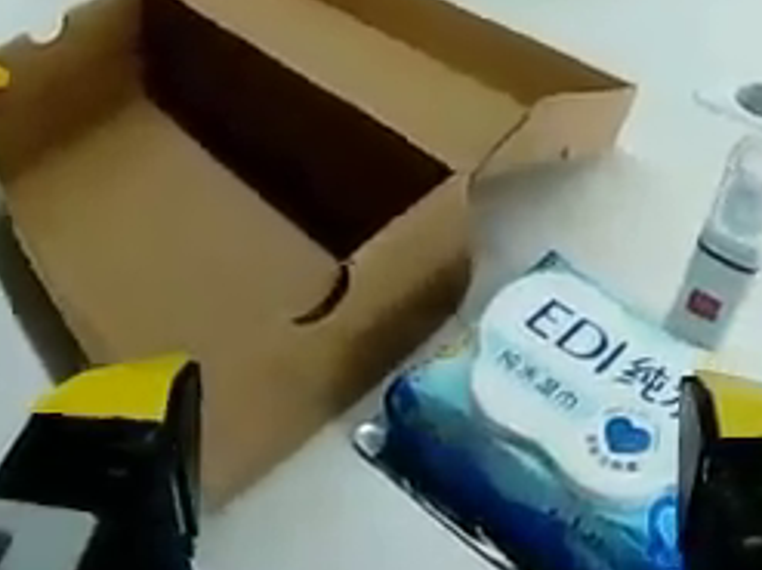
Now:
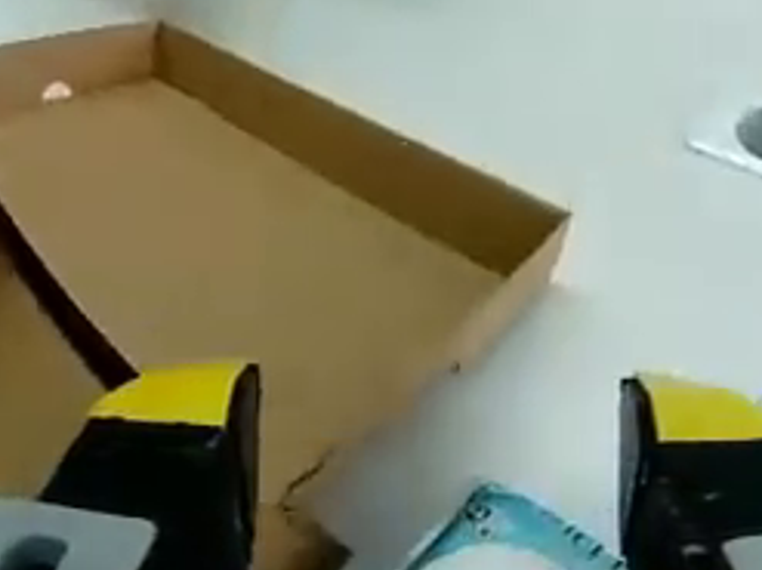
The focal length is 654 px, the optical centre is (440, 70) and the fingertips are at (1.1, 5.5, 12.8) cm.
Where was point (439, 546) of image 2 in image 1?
[521, 277]
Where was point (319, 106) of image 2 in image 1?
[445, 8]
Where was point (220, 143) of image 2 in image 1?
[359, 33]
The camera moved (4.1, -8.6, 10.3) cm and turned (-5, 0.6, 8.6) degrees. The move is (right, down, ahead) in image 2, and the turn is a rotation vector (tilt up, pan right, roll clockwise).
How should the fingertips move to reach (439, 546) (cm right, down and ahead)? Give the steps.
Match in image 1: (521, 277)
Lens distortion: too large to triangulate
Depth ≈ 15.8 cm
Right of the camera ≈ 0.0 cm
Down from the camera ≈ 14.3 cm
Offset = (right, down, depth) − fingertips = (0.0, 14.3, 15.8) − (1.1, 5.5, 12.8) = (-1.1, 8.8, 3.0) cm
Between the fingers? no
